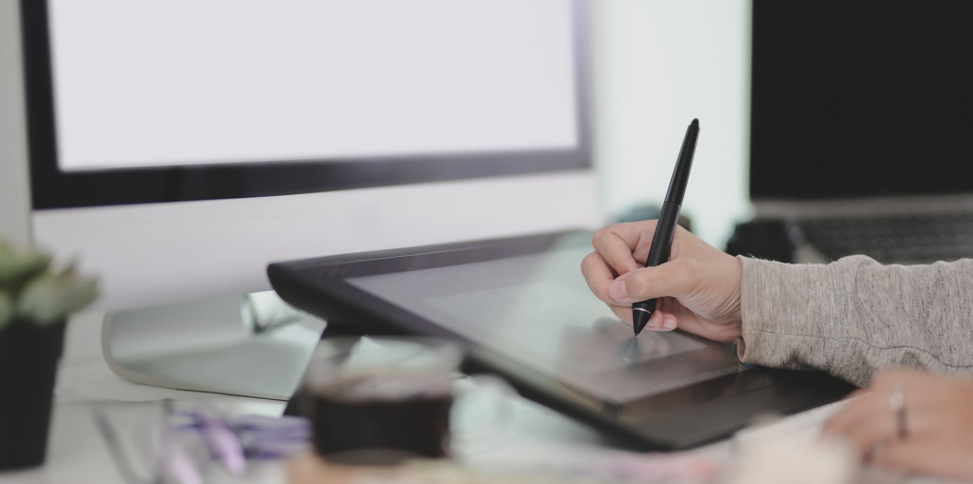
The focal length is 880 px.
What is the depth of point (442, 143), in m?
0.727
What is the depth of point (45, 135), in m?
0.546
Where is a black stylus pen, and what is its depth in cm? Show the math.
Pixel: (667, 221)
Edges: (635, 332), (696, 120)
Apparent span = sqrt((696 - 635)^2 + (332 - 120)^2) = 221 px
Physical span ≈ 15.0 cm
Depth = focal length * physical span / apparent span = 880 * 15.0 / 221 = 59.7 cm
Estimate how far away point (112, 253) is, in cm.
57.5
